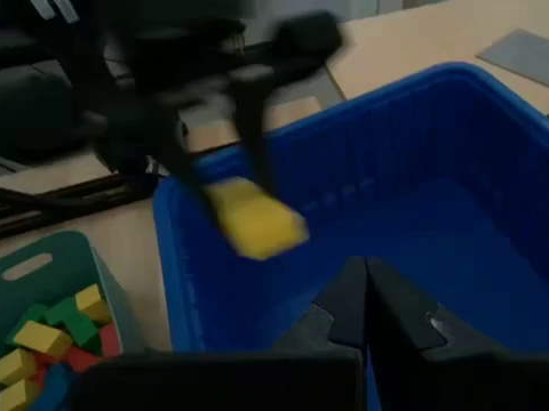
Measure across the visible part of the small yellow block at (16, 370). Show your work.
Actual size: about 3.7 cm
Endpoints: (8, 354), (21, 380)
Size in pixels = sqrt((21 - 8)^2 + (380 - 354)^2) = 29 px
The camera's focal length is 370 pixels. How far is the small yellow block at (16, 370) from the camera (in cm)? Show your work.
Depth = focal length * actual size / size in pixels = 370 * 3.7 / 29 = 47.2 cm
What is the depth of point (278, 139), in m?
0.465
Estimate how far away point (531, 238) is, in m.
0.472
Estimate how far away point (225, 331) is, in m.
0.405
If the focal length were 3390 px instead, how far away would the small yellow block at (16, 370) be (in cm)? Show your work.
Depth = focal length * actual size / size in pixels = 3390 * 3.7 / 29 = 432.5 cm
